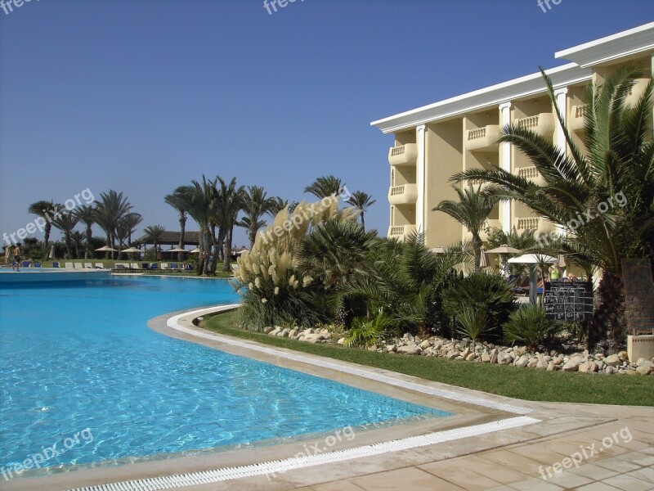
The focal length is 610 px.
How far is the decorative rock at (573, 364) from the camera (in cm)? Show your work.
Endpoints: (561, 369), (581, 356)
Real span ≈ 37.9 cm
Span in pixels = √((581 − 561)² + (369 − 356)²) = 24 px
Distance = focal length × real span / span in pixels = 610 × 37.9 / 24 = 963.3 cm
